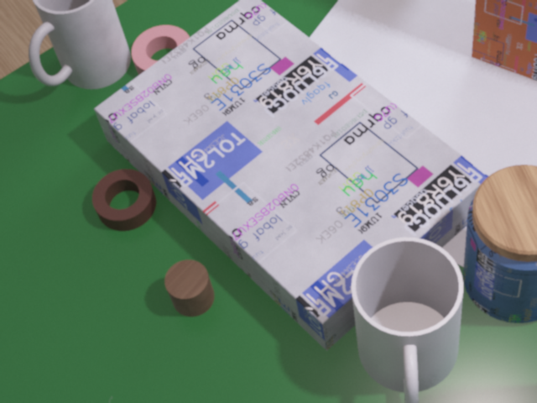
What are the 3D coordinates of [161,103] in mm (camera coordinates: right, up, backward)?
(-98, 90, -988)

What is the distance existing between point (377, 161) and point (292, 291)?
0.466 ft

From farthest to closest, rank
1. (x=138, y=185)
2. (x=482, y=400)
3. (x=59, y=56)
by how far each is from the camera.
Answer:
(x=59, y=56), (x=138, y=185), (x=482, y=400)

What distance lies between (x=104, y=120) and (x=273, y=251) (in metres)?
0.218

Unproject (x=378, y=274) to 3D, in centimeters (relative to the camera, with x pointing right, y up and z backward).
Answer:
(8.7, -5.8, -85.5)

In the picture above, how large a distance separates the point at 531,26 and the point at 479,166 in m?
0.133

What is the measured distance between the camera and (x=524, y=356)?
87.5cm

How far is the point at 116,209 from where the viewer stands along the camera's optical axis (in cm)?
97.4

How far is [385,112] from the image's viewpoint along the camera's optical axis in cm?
95.4

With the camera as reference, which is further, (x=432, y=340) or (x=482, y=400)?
(x=482, y=400)

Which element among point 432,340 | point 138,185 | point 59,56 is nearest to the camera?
point 432,340

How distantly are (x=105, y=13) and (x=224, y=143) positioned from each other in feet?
0.581

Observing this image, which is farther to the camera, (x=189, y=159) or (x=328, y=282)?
(x=189, y=159)

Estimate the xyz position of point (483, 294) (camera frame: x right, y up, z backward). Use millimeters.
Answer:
(173, -75, -868)

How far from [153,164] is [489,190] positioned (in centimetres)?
30.2

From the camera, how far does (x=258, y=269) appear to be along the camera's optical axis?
90.1 cm

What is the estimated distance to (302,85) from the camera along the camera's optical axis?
3.218 ft

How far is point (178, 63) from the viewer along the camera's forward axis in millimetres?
1012

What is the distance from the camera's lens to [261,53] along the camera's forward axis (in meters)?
1.006

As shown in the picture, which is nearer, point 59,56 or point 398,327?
point 398,327

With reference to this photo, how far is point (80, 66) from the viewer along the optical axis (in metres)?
1.047

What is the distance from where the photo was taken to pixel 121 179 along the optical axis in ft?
3.251

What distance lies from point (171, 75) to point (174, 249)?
164 millimetres
